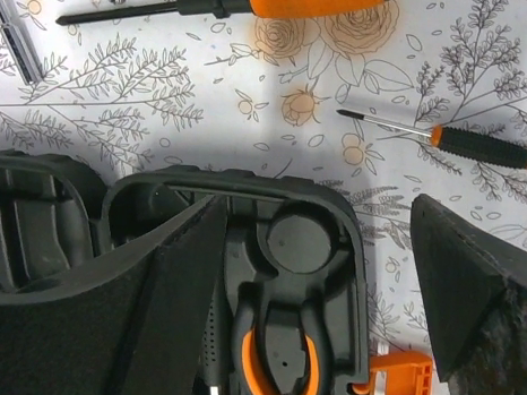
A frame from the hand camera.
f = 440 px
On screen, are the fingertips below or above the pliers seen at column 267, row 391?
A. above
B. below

A.

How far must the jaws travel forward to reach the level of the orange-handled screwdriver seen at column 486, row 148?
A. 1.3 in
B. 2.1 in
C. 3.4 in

B.

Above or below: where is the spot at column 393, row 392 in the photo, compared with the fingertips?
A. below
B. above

A.

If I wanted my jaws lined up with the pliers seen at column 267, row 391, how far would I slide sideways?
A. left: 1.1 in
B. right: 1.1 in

A.

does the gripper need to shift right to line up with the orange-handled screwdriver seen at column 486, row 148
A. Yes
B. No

A.

